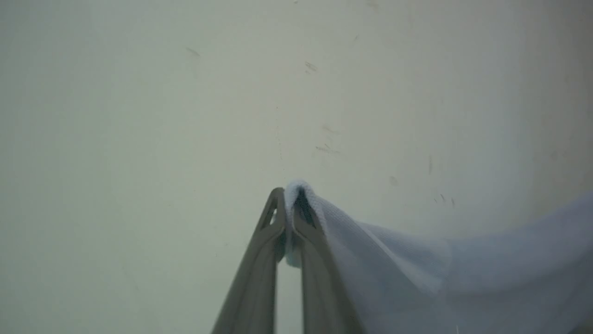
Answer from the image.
delta depth the spot at pixel (471, 105) vs the spot at pixel (295, 144)? No need to be exact.
Answer:
4 cm
Is the spot at pixel (407, 155) at a shallower depth than the spot at pixel (211, 157)? Yes or no?
Answer:
no
The spot at pixel (57, 300) is how far from the camera? No need to be exact.
Answer:
20 cm
How much distance lies between the spot at pixel (471, 105) and the spot at pixel (63, 267), point to point? No need to be exact.
Answer:
45 cm
Depth estimate for the spot at pixel (413, 64), please. No need to be exact.
Answer:
24 cm
Roughly how far is the spot at pixel (295, 144) from the spot at pixel (407, 155) in the actual scene? No need to be exact.
Answer:
13 cm
Estimate how far from the lens the spot at pixel (63, 267) is. No need to be exact.
Answer:
20 cm
